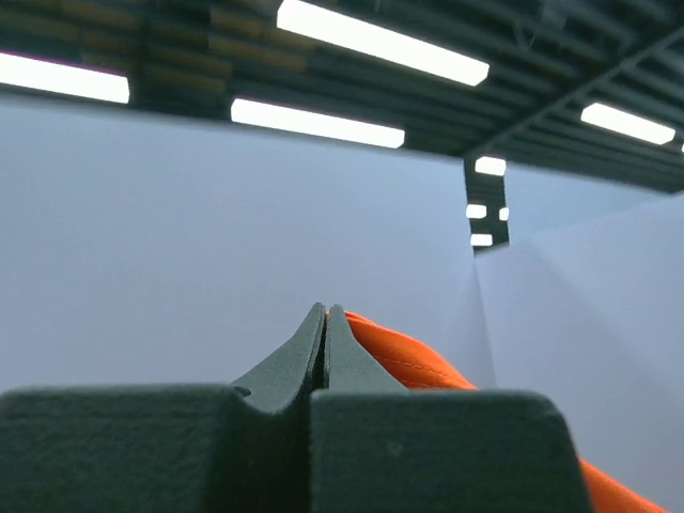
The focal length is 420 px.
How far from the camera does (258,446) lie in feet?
0.16

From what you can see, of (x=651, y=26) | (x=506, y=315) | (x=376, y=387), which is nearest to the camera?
(x=376, y=387)

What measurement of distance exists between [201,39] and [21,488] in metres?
3.20

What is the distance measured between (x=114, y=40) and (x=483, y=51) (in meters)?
2.54

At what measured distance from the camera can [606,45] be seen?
3.17 metres

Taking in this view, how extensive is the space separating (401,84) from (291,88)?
831 millimetres

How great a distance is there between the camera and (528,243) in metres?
1.06

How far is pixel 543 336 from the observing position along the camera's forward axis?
1.01 m

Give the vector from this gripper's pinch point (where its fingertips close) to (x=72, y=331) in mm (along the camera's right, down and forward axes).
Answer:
(-480, 107, 586)

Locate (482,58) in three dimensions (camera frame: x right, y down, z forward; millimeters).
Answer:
(1022, -1522, 3092)

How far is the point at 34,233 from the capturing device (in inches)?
29.37

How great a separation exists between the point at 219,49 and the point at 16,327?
8.336 feet

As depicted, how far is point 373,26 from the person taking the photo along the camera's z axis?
9.068 ft

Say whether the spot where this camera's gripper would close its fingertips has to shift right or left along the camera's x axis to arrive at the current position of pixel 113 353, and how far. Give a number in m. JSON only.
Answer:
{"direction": "left", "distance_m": 0.415}

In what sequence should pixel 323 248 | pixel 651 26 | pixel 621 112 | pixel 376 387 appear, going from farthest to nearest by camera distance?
pixel 621 112, pixel 651 26, pixel 323 248, pixel 376 387

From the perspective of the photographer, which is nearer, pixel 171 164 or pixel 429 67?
pixel 171 164

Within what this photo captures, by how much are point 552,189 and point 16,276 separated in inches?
59.70

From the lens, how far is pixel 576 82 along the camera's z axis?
11.153 ft

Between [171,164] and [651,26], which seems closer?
[171,164]

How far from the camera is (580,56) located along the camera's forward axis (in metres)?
3.27

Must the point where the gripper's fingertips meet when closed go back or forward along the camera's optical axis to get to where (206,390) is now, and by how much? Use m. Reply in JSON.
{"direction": "back", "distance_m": 0.115}

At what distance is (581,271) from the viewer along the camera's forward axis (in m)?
0.95

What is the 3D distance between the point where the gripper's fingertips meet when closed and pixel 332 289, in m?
0.82

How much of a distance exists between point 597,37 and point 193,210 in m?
3.56

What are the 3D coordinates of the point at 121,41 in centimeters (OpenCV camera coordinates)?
(-143.6, -141.7, 264.9)

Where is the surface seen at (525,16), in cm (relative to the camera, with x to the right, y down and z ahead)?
(125.5, -171.6, 288.6)

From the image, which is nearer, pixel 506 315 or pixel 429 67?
pixel 506 315
